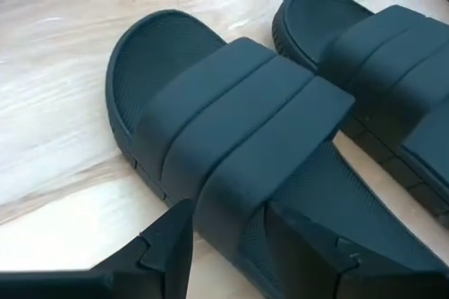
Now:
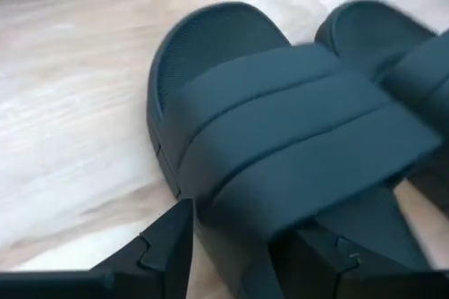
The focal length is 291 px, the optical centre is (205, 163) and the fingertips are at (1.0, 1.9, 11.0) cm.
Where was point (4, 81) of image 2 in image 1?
[3, 67]
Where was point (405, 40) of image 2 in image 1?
[348, 23]
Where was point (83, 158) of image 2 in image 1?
[77, 128]
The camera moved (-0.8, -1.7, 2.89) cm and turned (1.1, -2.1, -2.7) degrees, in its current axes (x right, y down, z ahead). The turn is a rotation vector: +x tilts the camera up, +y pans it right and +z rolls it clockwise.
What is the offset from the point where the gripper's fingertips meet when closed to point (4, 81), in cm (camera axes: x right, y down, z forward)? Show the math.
In image 1: (3, 67)
Lens distortion: small
Corrected for the turn = (3, 67) rotated by (-1.1, 2.1, 2.7) degrees = (24, 67)
Shift in x = 24 - 4 = 20 px
Pixels from centre = 24 - 205 = -181 px
Depth = (focal length · move right - pixels from centre · move ahead) / shift = (291 · (-0.8) - (-181) · 2.89) / 20 = (-232.8 - (-523.09)) / 20 = 290.29 / 20 = 14.5 cm
Right of the camera ≈ -10.2 cm
Down from the camera ≈ -4.2 cm
Offset = (right, down, depth) - fingertips = (-10.2, -4.2, 14.5) - (1.0, 1.9, 11.0) = (-11.2, -6.1, 3.5) cm
Is that point where the fingertips would close? no
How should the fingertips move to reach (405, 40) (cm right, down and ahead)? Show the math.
In image 1: (348, 23)
Lens distortion: small
Corrected for the turn = (348, 23) rotated by (-1.1, 2.1, 2.7) degrees = (367, 34)
Shift in x = 367 - 405 = -38 px
Pixels from centre = 367 - 205 = 162 px
Depth = (focal length · move right - pixels from centre · move ahead) / shift = (291 · (-0.8) - 162 · 2.89) / (-38) = (-232.8 - 468.18) / (-38) = -700.98 / (-38) = 18.4 cm
Right of the camera ≈ 12.9 cm
Down from the camera ≈ -7.9 cm
Offset = (right, down, depth) - fingertips = (12.9, -7.9, 18.4) - (1.0, 1.9, 11.0) = (11.9, -9.8, 7.4) cm
Is that point where the fingertips would close? no
